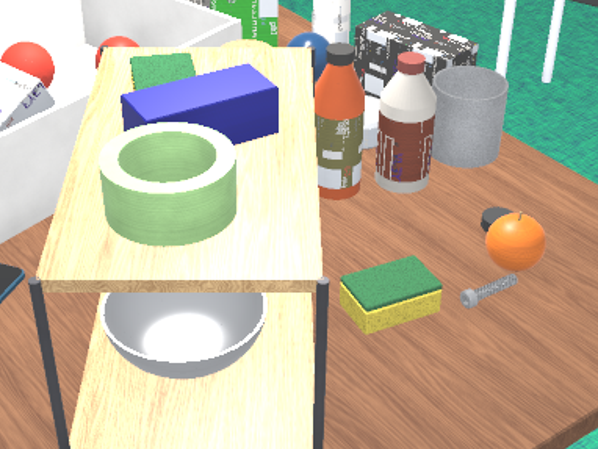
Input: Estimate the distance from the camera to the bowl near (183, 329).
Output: approx. 995 millimetres
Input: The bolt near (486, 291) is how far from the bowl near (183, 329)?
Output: approx. 303 millimetres
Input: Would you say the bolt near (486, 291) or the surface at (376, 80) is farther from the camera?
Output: the surface at (376, 80)
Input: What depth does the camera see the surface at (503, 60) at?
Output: approx. 2806 millimetres
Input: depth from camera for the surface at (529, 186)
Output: approx. 1235 millimetres
